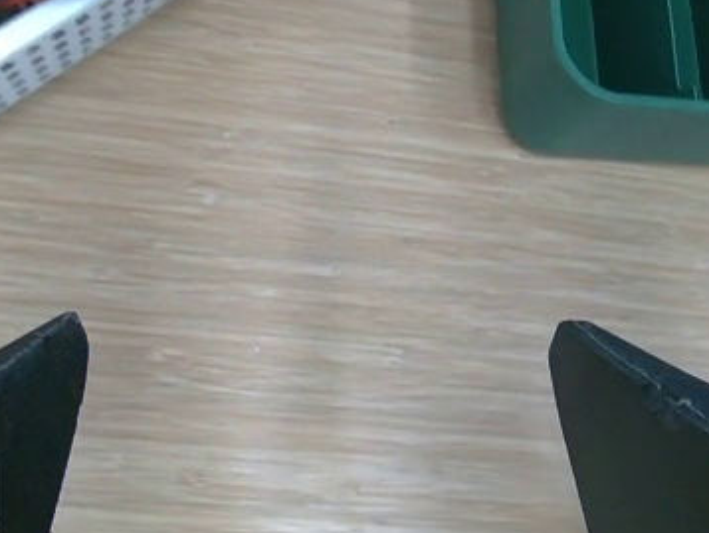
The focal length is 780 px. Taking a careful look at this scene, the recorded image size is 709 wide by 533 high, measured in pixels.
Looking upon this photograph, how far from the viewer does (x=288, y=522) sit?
32.6 cm

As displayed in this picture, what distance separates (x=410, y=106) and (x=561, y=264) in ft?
0.349

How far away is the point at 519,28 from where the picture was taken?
13.93 inches

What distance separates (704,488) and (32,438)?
9.7cm

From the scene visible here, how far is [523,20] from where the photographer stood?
347 mm

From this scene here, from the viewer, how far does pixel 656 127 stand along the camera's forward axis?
336 mm

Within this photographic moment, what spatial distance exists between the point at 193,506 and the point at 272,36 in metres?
0.220

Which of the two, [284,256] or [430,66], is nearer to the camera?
[284,256]

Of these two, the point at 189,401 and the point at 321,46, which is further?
the point at 321,46

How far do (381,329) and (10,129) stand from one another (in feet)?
0.619

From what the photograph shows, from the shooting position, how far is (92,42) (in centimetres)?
33.5

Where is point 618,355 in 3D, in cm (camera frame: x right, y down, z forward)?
(4.3, 1.4, 12.6)

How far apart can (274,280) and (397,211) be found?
67mm

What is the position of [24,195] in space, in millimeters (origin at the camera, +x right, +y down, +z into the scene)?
(-145, -31, 338)

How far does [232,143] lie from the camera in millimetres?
361

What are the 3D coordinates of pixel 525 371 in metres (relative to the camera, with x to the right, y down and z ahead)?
(0.079, 0.048, 0.361)

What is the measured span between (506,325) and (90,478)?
19.4 centimetres

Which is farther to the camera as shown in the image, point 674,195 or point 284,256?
point 674,195

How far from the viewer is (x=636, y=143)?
0.361 metres

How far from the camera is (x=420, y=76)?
387mm

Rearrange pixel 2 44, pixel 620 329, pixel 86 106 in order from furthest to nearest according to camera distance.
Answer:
pixel 620 329 > pixel 86 106 > pixel 2 44

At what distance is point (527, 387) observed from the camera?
35.9 cm

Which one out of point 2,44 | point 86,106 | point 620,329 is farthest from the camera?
point 620,329
